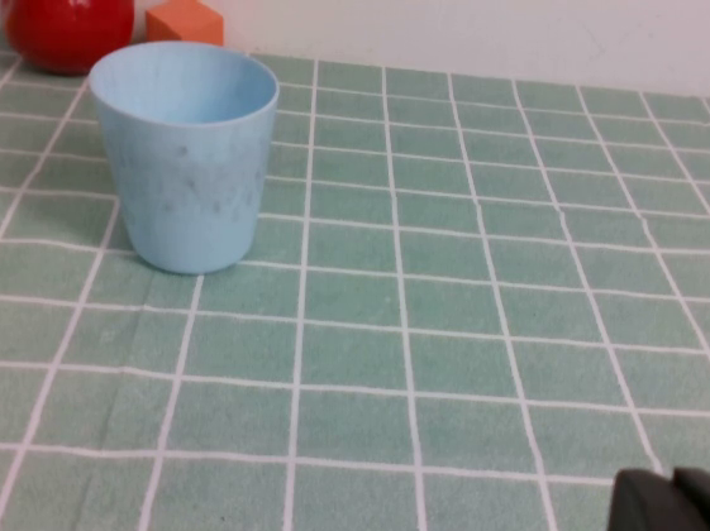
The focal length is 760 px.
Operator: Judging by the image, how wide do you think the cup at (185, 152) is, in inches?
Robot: 2.8in, roughly.
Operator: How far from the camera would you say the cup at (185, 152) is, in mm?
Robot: Roughly 315mm.
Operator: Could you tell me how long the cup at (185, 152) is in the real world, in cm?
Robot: close to 10.6cm
